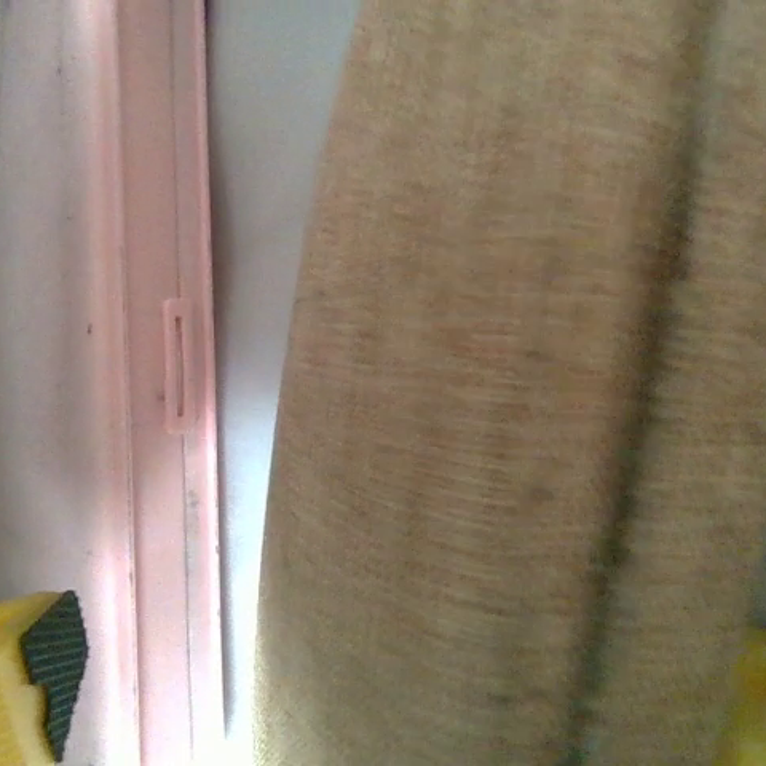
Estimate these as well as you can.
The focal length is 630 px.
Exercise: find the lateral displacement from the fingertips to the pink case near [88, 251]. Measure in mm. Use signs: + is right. -43
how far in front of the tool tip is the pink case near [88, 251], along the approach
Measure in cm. 4.9
